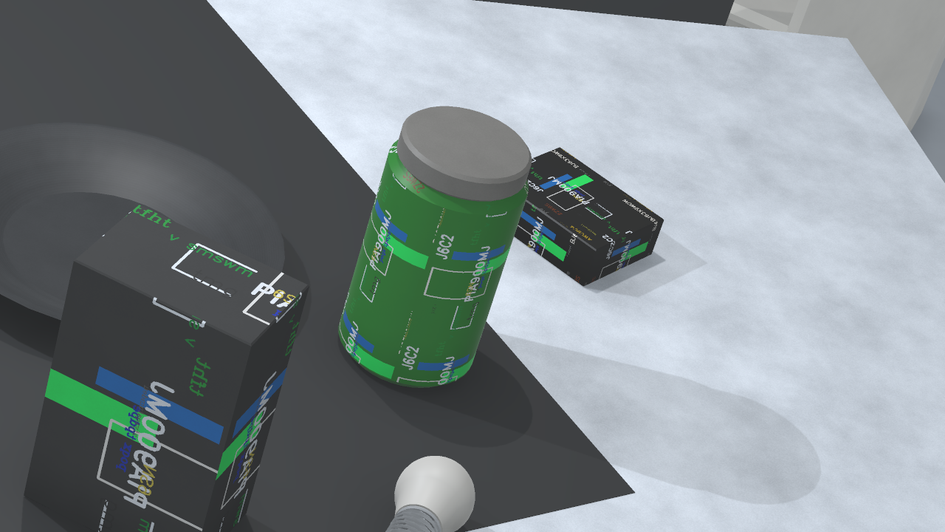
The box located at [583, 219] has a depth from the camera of 1.58 m.
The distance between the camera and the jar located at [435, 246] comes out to 1.38 m.
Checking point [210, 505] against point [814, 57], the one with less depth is point [210, 505].
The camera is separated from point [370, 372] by 1.44 m.
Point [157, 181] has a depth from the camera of 1.52 m.
